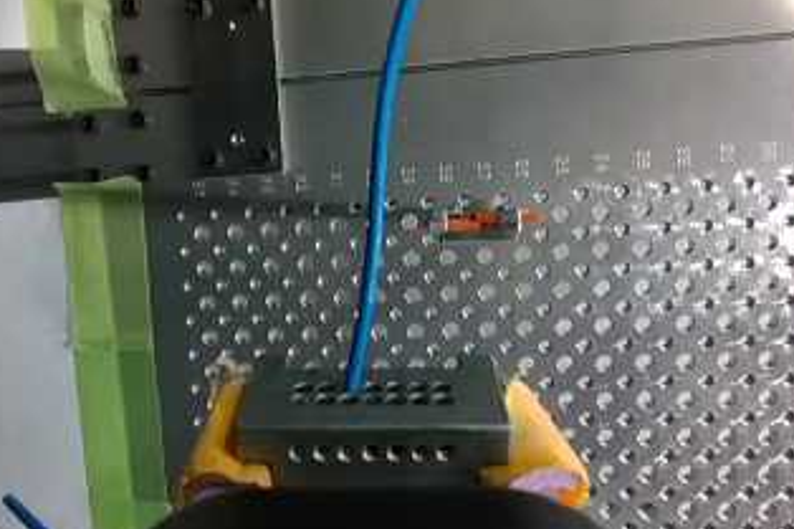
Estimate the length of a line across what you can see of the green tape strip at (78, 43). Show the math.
Actual size ≈ 4.6 cm
Opposite edges: (32, 50), (112, 38)
Size in the image = √((112 − 32)² + (50 − 38)²) = 81 px
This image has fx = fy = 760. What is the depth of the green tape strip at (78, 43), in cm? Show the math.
Depth = focal length × actual size ÷ size in the image = 760 × 4.6 ÷ 81 = 43.2 cm
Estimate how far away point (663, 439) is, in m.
0.405
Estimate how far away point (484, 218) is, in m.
0.254
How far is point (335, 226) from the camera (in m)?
0.422
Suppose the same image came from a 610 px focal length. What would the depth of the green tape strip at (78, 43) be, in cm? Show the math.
Depth = focal length × actual size ÷ size in the image = 610 × 4.6 ÷ 81 = 34.6 cm
